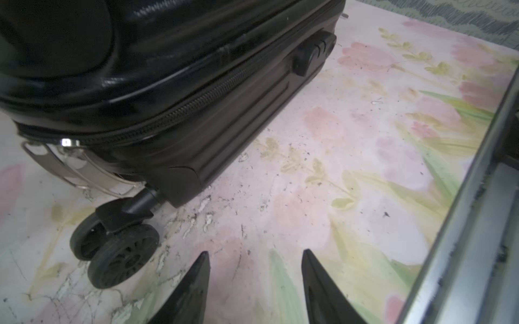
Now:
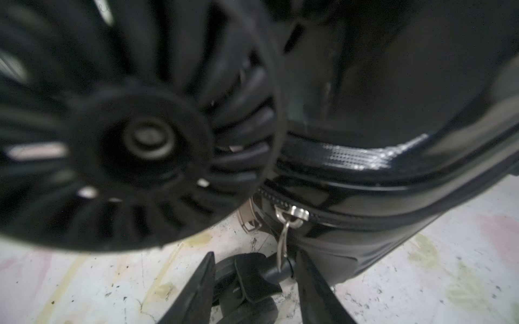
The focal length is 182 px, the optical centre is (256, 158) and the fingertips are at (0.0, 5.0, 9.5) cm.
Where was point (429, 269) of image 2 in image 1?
[272, 158]
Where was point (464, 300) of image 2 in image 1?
[290, 168]
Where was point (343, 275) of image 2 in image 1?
[193, 184]
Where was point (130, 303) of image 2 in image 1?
[14, 300]
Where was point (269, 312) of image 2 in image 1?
[140, 233]
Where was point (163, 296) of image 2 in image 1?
[54, 275]
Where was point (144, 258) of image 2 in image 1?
[17, 259]
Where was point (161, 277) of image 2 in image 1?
[45, 263]
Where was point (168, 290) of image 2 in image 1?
[58, 268]
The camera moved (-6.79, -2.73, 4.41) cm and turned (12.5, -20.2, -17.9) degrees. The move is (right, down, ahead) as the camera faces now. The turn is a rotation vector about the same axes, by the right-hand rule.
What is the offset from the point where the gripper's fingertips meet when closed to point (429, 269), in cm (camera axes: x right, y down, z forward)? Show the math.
Match in image 1: (272, 158)
Lens distortion: small
Without the rotation = (272, 158) rotated by (-12.5, 20.2, 17.9) degrees = (335, 217)
Shift in x = 335 - 429 = -94 px
Pixels from centre = 335 - 256 = 79 px
Depth = (focal length · move right - pixels from centre · move ahead) / shift = (182 · (-6.79) - 79 · 4.41) / (-94) = (-1235.78 - 348.39) / (-94) = -1584.17 / (-94) = 16.9 cm
Right of the camera ≈ 16.1 cm
Down from the camera ≈ 9.7 cm
From the fingertips = (right, down, depth) - fingertips = (16.1, 9.7, 16.9) - (0.0, 5.0, 9.5) = (16.1, 4.7, 7.4) cm
Between the fingers? no
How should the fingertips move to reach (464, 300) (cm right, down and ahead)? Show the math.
Match in image 1: (290, 168)
Lens distortion: small
Without the rotation = (290, 168) rotated by (-12.5, 20.2, 17.9) degrees = (354, 237)
Shift in x = 354 - 464 = -110 px
Pixels from centre = 354 - 256 = 98 px
Depth = (focal length · move right - pixels from centre · move ahead) / shift = (182 · (-6.79) - 98 · 4.41) / (-110) = (-1235.78 - 432.18) / (-110) = -1667.96 / (-110) = 15.2 cm
Right of the camera ≈ 17.4 cm
Down from the camera ≈ 11.2 cm
From the fingertips = (right, down, depth) - fingertips = (17.4, 11.2, 15.2) - (0.0, 5.0, 9.5) = (17.4, 6.2, 5.7) cm
Between the fingers? no
